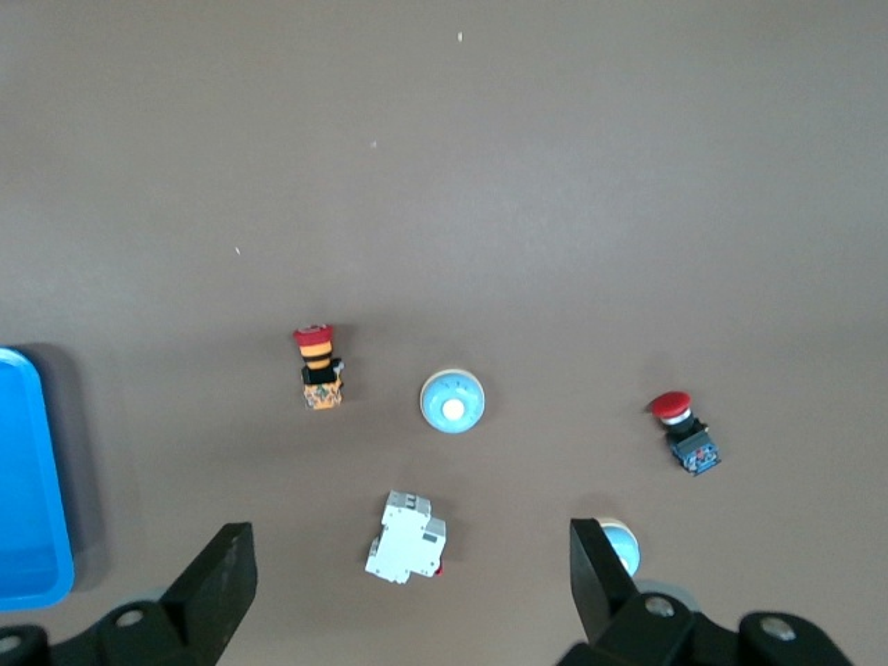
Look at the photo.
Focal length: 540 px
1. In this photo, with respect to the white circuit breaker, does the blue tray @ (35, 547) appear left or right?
left
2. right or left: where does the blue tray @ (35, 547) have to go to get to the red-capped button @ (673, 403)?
right
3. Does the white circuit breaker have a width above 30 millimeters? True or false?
True
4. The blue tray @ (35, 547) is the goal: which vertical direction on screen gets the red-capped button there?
down
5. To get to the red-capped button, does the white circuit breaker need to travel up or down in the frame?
up
